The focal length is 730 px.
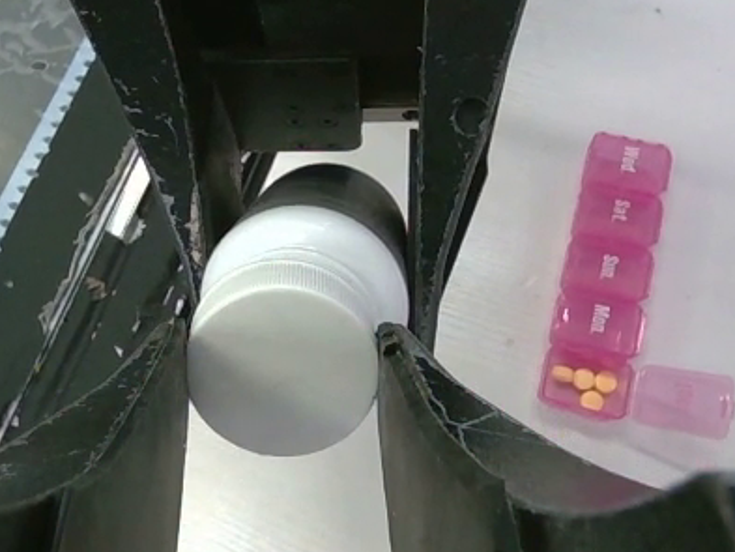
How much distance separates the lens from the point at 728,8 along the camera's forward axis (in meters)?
0.43

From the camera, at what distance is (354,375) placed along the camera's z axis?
143 millimetres

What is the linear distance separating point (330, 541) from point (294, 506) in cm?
2.3

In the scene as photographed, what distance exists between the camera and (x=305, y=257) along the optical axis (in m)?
0.15

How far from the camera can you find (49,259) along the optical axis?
383 mm

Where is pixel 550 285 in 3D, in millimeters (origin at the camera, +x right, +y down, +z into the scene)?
(92, 5, 381)

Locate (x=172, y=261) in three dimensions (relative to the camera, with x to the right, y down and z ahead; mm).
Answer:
(-105, -8, 386)

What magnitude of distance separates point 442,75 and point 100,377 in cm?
27.5

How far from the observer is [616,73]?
16.37 inches

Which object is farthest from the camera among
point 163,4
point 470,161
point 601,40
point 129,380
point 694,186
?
point 601,40

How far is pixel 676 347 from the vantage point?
0.37 m

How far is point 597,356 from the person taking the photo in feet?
1.16

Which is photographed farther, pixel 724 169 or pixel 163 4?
pixel 724 169

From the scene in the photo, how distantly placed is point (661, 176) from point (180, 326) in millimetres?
301

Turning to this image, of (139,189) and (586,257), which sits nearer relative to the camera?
(586,257)

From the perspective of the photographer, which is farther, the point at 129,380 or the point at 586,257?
the point at 586,257

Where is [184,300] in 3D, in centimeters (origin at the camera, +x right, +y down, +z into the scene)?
(-9.7, 1.3, 37.8)

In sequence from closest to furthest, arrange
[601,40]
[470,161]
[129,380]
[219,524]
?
[129,380]
[470,161]
[219,524]
[601,40]

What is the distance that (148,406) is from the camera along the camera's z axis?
0.328ft

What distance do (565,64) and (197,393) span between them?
0.34 meters

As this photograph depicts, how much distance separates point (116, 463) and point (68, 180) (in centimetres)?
35.5

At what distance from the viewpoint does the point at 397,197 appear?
39.5cm

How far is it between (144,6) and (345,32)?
5.0 cm
